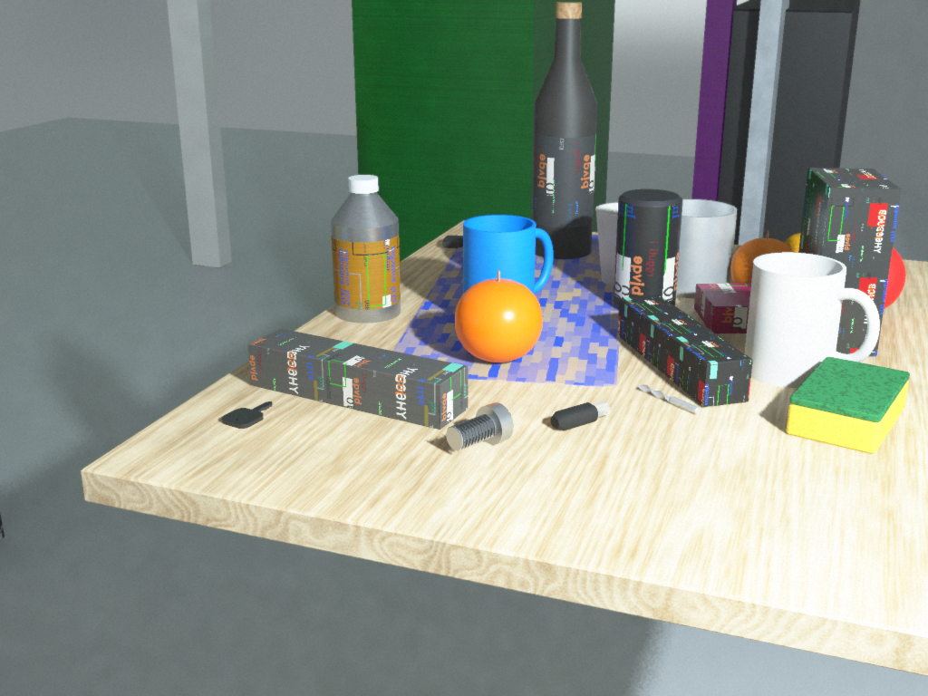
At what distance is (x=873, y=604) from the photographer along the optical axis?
62.8 centimetres

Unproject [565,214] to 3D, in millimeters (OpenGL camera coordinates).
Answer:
(123, 163, -1292)

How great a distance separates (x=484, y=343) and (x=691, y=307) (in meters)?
0.296

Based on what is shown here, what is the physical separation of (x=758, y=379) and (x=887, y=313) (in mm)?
262

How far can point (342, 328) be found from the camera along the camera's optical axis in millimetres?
1081

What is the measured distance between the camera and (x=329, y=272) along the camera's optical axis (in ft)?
11.793

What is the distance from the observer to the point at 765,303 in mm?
924

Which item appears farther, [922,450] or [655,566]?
[922,450]

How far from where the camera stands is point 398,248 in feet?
3.597

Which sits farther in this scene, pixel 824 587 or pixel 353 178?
pixel 353 178

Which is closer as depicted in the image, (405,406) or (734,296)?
(405,406)

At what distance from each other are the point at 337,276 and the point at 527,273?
19.7 cm

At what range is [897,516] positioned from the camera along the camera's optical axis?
724mm

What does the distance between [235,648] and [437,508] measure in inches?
41.87

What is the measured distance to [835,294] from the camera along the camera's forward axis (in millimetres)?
910

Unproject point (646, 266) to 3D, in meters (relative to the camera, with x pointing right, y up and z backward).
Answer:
(0.188, 0.084, -1.090)

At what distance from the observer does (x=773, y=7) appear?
2133 millimetres
